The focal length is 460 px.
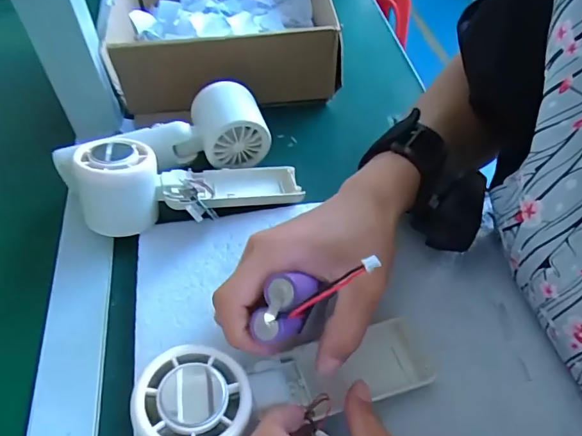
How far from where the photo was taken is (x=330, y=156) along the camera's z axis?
1.471 ft

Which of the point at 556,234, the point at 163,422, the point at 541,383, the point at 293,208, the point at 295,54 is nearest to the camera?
the point at 163,422

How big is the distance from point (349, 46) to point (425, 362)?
344 millimetres

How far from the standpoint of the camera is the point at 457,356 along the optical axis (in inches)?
11.15

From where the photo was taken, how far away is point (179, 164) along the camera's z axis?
38.7 cm

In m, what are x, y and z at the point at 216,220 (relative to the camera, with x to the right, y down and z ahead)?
(-0.057, 0.003, 0.347)

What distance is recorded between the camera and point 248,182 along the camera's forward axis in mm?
377

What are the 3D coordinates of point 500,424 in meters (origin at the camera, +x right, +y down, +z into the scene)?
(0.121, 0.120, 0.257)

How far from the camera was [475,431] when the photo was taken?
0.842 ft

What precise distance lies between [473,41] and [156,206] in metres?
0.24

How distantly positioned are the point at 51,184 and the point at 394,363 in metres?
0.33

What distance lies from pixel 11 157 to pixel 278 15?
30.8 centimetres

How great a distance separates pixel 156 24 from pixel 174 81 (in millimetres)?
139

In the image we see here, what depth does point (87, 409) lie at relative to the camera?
0.871ft

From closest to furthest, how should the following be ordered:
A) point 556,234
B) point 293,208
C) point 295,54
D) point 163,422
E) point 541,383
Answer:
point 163,422 < point 556,234 < point 541,383 < point 293,208 < point 295,54

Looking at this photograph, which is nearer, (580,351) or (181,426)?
(181,426)

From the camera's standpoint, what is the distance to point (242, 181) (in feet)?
1.23

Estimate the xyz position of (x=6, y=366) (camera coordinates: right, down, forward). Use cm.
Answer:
(-38.2, 20.1, 59.2)

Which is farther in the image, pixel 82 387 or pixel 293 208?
pixel 293 208

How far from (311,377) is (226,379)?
0.205 ft

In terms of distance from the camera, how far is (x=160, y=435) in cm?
19.7

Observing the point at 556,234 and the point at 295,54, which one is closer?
the point at 556,234

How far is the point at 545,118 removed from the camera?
9.18 inches
